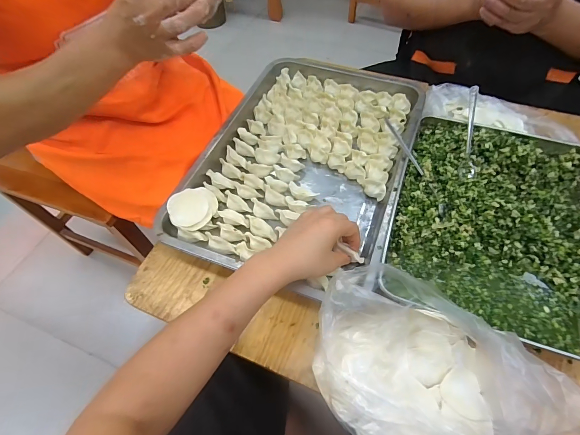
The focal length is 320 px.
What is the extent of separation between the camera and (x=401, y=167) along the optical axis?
1.662 feet

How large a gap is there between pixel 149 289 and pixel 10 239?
34.89 inches

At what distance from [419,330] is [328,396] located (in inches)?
5.28

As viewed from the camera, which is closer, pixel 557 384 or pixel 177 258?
pixel 557 384

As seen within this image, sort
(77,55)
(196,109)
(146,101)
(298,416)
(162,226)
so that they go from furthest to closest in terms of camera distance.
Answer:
(298,416) > (196,109) > (146,101) > (162,226) > (77,55)

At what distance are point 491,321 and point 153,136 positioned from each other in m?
0.619

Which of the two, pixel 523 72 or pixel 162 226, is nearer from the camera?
pixel 162 226

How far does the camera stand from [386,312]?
37.1 centimetres

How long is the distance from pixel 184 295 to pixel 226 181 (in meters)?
0.194

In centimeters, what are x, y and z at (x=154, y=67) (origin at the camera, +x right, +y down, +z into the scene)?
(-25.6, -28.7, 61.6)

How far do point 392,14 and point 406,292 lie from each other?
26.15 inches

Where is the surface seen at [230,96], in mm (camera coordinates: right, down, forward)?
(-125, -259, 682)

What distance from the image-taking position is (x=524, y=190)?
478 mm

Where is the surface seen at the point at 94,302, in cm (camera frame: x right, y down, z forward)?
(-61.4, 26.8, 104.7)

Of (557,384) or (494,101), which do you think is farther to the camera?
(494,101)

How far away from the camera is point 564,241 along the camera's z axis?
1.427 feet

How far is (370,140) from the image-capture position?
56.2 centimetres

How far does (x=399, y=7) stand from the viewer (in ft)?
2.288

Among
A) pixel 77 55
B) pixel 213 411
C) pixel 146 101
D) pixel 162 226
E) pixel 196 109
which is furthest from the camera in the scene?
pixel 196 109

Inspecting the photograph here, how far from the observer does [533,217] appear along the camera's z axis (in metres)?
0.422

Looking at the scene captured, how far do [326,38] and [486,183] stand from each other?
61.52 inches

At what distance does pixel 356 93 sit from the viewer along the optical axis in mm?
636

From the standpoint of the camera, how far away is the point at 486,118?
1.907 feet
